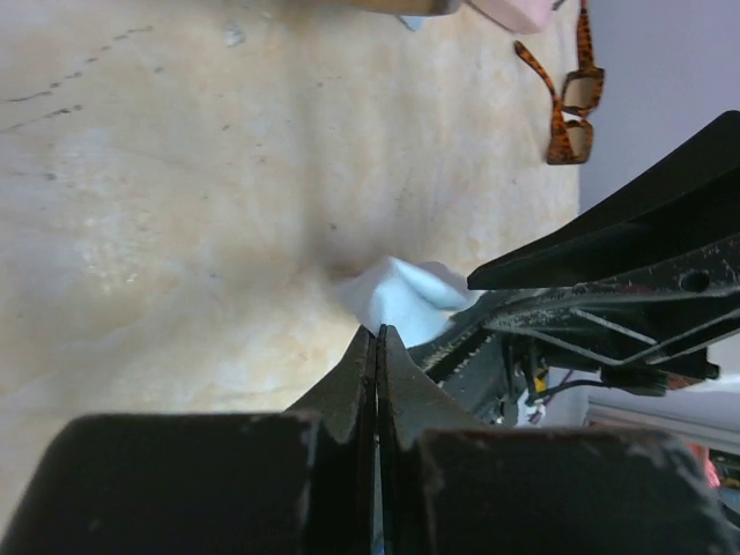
Of the two, the spot at pixel <56, 353> and the spot at pixel <582, 416>, which is closest to the camera?
spot at pixel <56, 353>

Out of the spot at pixel <180, 371> and the spot at pixel <596, 393>, which one is the farther away?
spot at pixel <596, 393>

Report the depth value at the spot at pixel <13, 234>. Report lengths in mm. Number only.
115

From the camera's viewpoint, is the spot at pixel <69, 387> closer in than the spot at pixel <565, 52>?
Yes.

